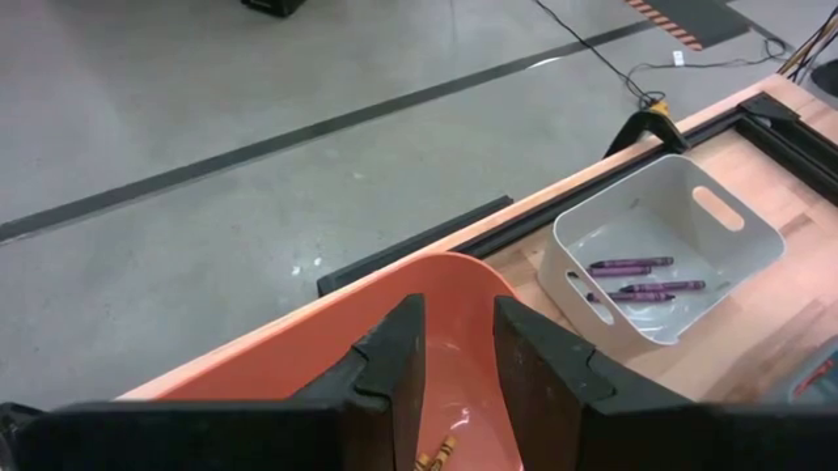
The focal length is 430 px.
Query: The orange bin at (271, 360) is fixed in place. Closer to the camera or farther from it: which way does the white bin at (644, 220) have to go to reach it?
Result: Closer.
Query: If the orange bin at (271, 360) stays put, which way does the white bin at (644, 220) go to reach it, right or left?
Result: Left.
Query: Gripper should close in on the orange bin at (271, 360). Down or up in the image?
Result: Down.
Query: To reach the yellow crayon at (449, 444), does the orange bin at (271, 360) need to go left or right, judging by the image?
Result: Right.
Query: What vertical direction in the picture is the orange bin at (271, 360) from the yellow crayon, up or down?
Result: Up.
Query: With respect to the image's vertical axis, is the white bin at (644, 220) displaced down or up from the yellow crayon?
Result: Up.
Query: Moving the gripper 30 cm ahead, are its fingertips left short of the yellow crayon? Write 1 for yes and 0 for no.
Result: 0
